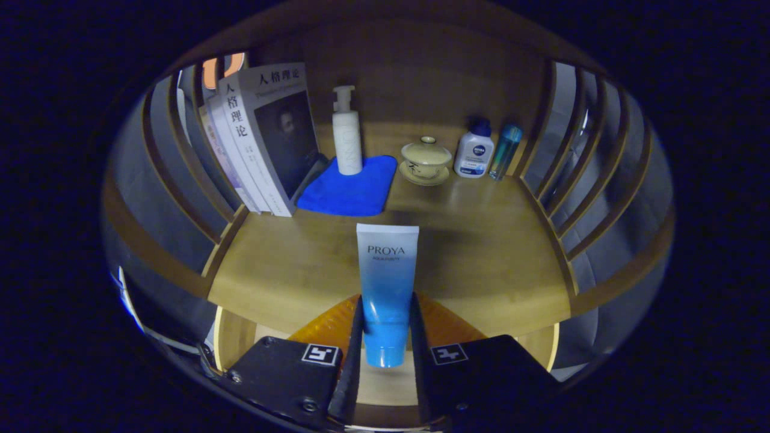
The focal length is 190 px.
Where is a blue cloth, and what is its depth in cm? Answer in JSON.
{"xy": [349, 196], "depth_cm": 28.4}
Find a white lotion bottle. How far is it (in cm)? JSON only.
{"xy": [346, 130], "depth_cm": 27.2}
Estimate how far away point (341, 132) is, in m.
0.28
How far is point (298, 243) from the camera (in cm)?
24.3
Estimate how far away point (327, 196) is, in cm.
28.3
